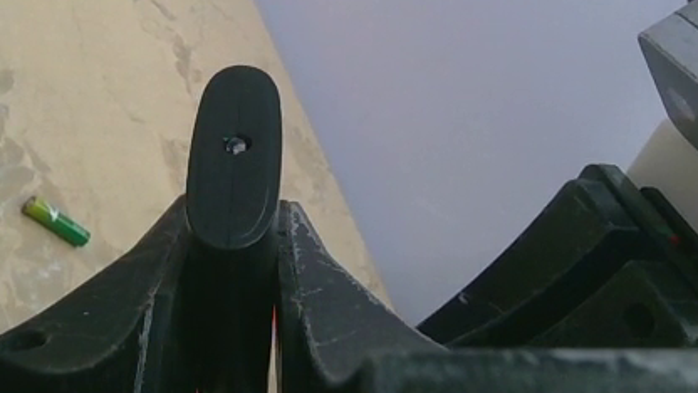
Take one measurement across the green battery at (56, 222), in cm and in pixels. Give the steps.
Physical span ≈ 4.3 cm
Edges: (25, 202), (86, 241)
Apparent span = √((86 - 25)² + (241 - 202)²) = 72 px
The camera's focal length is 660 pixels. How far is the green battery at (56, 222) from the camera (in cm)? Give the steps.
Distance = focal length · physical span / apparent span = 660 · 4.3 / 72 = 39.4 cm
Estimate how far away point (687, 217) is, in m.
0.171
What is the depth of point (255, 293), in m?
0.103
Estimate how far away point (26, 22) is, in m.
0.450
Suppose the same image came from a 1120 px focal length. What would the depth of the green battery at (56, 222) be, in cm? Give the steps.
Distance = focal length · physical span / apparent span = 1120 · 4.3 / 72 = 66.9 cm
